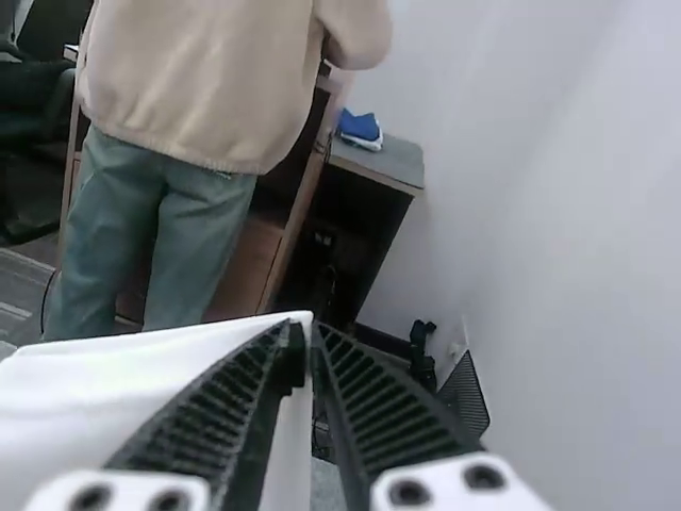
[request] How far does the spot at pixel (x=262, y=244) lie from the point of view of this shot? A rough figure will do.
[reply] 120cm.
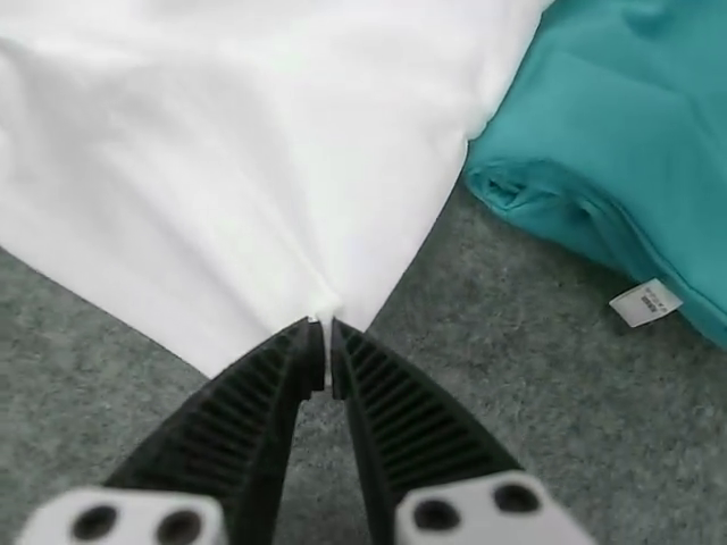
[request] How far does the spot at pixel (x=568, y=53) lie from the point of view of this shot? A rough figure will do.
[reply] 16cm.
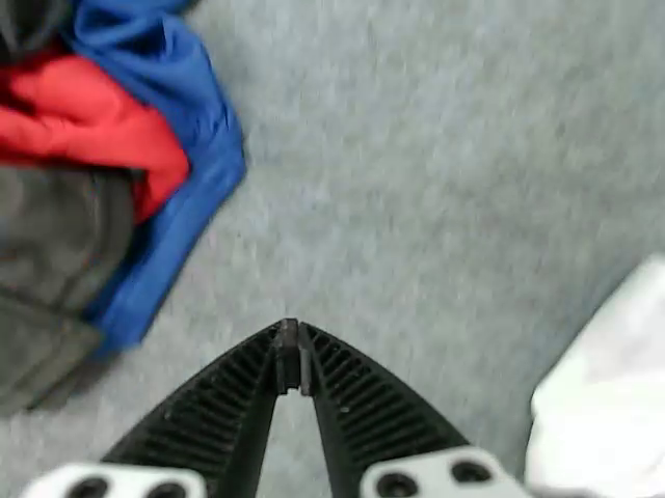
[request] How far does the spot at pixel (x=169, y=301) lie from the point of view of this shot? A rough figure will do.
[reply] 26cm.
